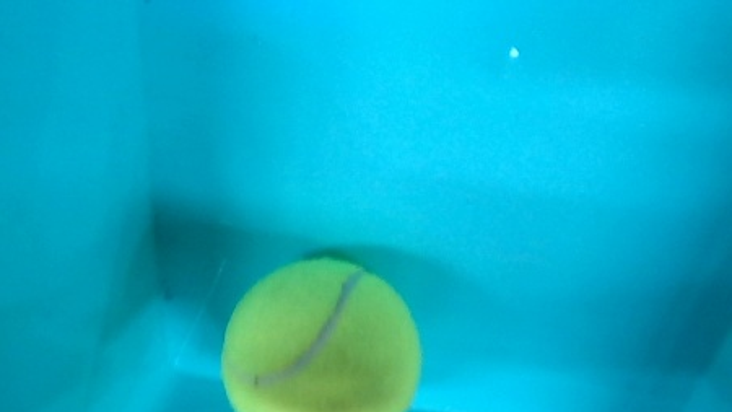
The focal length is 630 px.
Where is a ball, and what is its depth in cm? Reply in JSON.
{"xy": [321, 347], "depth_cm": 19.1}
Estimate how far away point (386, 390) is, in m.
0.196
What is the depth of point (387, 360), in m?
0.196
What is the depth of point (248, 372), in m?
0.195
